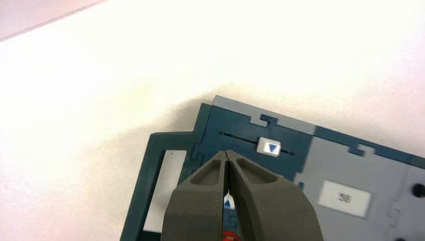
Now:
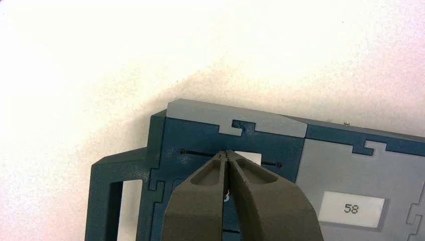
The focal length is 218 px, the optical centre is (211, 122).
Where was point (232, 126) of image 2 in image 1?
[260, 119]
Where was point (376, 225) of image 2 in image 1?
[363, 214]
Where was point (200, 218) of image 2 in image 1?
on the gripper
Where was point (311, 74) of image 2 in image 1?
[318, 95]
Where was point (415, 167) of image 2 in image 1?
[395, 170]
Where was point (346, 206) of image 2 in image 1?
[340, 195]
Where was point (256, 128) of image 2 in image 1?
[278, 123]
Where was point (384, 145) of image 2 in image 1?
[372, 149]
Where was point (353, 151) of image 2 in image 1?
[349, 151]
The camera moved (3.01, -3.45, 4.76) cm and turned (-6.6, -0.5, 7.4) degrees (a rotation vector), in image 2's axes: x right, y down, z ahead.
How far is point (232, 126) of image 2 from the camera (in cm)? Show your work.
Same point in image 1: (260, 119)
Lens distortion: small
Without the rotation = (260, 119) rotated by (6.6, 0.5, -7.4) degrees = (260, 87)
Shift in y = 87 - 126 = -39 px
Pixels from centre = 87 - 122 = -35 px
Depth = (focal length * move down - pixels from centre * move ahead) / shift = (218 * (-3.45) - (-35) * 4.76) / (-39) = (-752.1 - (-166.6)) / (-39) = -585.5 / (-39) = 15.0 cm
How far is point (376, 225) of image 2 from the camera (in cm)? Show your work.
Same point in image 1: (363, 214)
Lens distortion: small
Without the rotation = (363, 214) rotated by (6.6, 0.5, -7.4) degrees = (369, 167)
Shift in y = 167 - 225 = -58 px
Pixels from centre = 167 - 122 = 45 px
Depth = (focal length * move down - pixels from centre * move ahead) / shift = (218 * (-3.45) - 45 * 4.76) / (-58) = (-752.1 - 214.2) / (-58) = -966.3 / (-58) = 16.7 cm
